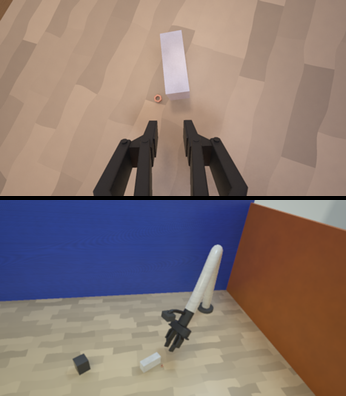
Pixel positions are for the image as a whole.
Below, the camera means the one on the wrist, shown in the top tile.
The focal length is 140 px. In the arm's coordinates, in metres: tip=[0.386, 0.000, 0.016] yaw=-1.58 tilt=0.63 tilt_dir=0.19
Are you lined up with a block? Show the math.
Block: at (174, 65)
Going straight down, the gripper lands at: (176, 128)
Error right in the image ≈ 0.004 m
Error up in the image ≈ 0.072 m
Image right, in the arm's axes = (cos(yaw), sin(yaw)) = (cos(-1.58), sin(-1.58)) = (-0.009, -1.000)
Image up, in the arm's axes = (-sin(yaw), cos(yaw)) = (1.000, -0.009)
Move = error right * image right + error up * image up = 0.004 * (-0.009, -1.000) + 0.072 * (1.000, -0.009) = (0.072, -0.005) m
Target = tip + move = (0.386, 0.000) + (0.072, -0.005) = (0.458, -0.005) m
Length of the move = sqrt(0.072^2 + (-0.005)^2) = 0.072 m
Lined up (within 0.02 m)? 0.072 >= 0.02, so no
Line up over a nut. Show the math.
Nut: at (156, 97)
Going straight down, the gripper lands at: (176, 128)
Error right in the image ≈ -0.026 m
Error up in the image ≈ 0.044 m
Image right, in the arm's axes = (cos(yaw), sin(yaw)) = (cos(-1.58), sin(-1.58)) = (-0.009, -1.000)
Image up, in the arm's axes = (-sin(yaw), cos(yaw)) = (1.000, -0.009)
Move = error right * image right + error up * image up = -0.026 * (-0.009, -1.000) + 0.044 * (1.000, -0.009) = (0.044, 0.026) m
Target = tip + move = (0.386, 0.000) + (0.044, 0.026) = (0.430, 0.026) m
Length of the move = sqrt(0.044^2 + 0.026^2) = 0.051 m
Lined up before the move (within 0.02 m)? 0.051 >= 0.02, so no
